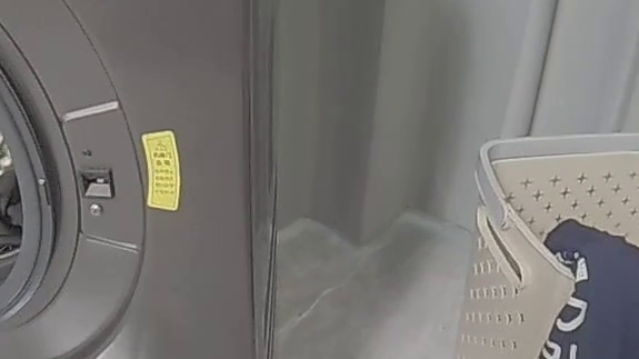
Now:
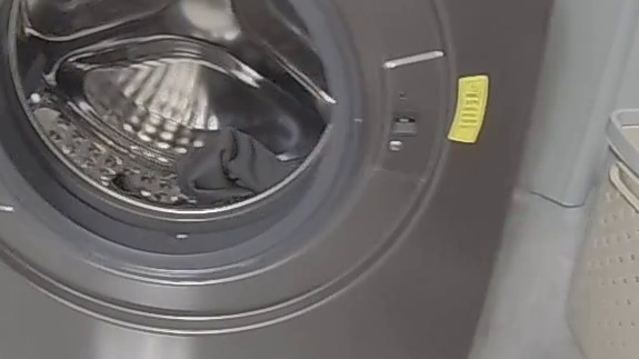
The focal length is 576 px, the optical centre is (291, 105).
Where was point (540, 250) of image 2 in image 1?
[440, 288]
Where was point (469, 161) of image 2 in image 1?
[183, 231]
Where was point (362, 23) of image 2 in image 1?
[29, 70]
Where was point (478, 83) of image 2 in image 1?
[164, 141]
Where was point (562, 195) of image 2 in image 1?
[475, 224]
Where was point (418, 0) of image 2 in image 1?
[78, 42]
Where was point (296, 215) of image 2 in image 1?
[16, 278]
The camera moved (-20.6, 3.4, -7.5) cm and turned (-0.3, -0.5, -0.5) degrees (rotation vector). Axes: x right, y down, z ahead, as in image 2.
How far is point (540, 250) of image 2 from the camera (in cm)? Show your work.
Match in image 1: (440, 288)
Lens distortion: too large to triangulate
Estimated depth ≈ 99.5 cm
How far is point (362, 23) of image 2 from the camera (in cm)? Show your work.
Match in image 1: (29, 70)
Lens distortion: too large to triangulate
Estimated depth ≈ 40.3 cm
